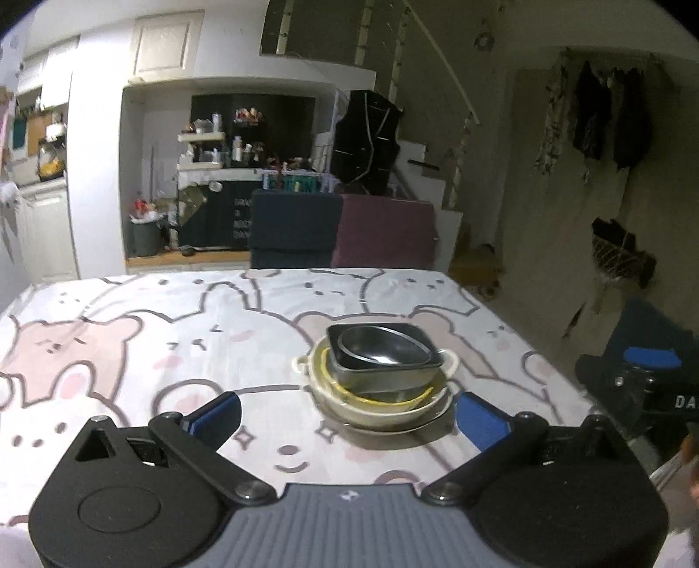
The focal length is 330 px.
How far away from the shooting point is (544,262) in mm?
2505

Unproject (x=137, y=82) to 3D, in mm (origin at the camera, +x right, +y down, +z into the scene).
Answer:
(-1339, -1497, 1316)

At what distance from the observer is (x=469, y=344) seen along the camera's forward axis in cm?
61.0

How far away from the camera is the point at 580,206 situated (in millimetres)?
1989

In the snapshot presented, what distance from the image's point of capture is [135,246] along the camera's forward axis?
1970 mm

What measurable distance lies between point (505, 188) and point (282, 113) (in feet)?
7.286

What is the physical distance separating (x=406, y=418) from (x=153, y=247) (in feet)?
7.542

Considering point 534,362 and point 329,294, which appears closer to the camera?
point 534,362

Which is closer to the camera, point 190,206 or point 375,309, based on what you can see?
point 375,309

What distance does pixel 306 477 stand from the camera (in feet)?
1.081

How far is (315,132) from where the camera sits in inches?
89.13

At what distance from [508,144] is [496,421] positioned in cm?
342.7

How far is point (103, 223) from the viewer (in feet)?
5.644

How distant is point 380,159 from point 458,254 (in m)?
1.350

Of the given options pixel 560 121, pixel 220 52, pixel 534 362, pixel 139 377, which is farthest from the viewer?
pixel 560 121

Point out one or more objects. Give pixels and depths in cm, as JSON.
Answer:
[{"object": "bear-print tablecloth", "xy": [131, 332], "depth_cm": 49.8}, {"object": "round dark bowl", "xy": [380, 348], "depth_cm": 42.9}, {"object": "yellow-rimmed bowl", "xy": [393, 396], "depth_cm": 37.7}, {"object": "square dark dish", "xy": [385, 372], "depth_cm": 37.0}, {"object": "dark blue chair", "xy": [295, 227], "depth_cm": 135.1}, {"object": "maroon chair", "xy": [385, 230], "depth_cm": 220.0}]

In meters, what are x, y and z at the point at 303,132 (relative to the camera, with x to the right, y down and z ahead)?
(-0.362, -1.481, 2.263)

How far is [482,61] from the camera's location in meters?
2.077
